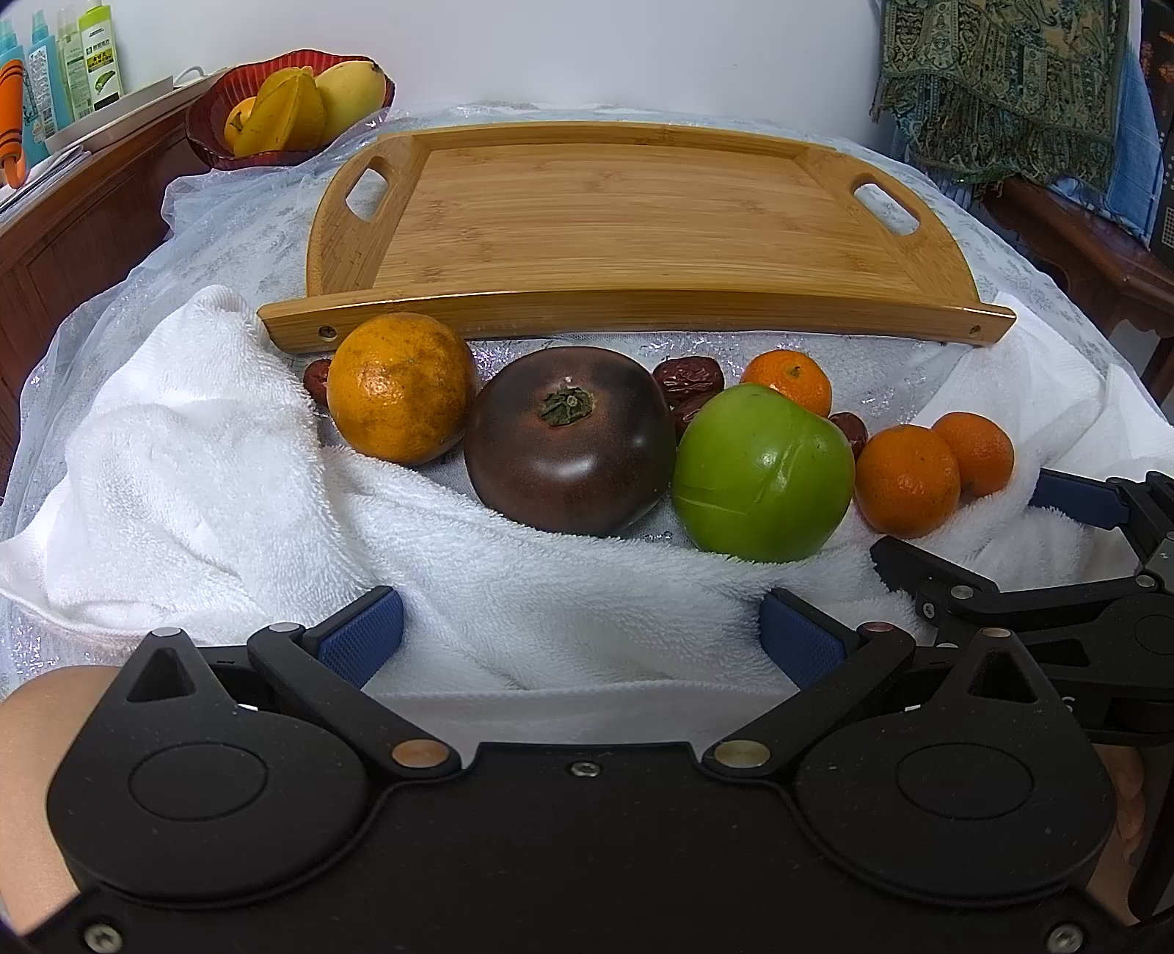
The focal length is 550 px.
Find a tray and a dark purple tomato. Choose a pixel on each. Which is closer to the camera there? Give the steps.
Tray: pixel (624, 213), depth ≈ 29.4 cm
Dark purple tomato: pixel (568, 442), depth ≈ 15.3 cm
Comparison: 15.3 < 29.4
Closer to the camera: dark purple tomato
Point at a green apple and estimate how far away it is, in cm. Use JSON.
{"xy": [764, 474], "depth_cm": 14.4}
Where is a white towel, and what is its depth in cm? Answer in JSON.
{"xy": [221, 468], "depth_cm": 13.7}
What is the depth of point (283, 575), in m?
0.128
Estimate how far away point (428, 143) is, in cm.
36.4
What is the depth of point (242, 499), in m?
0.133
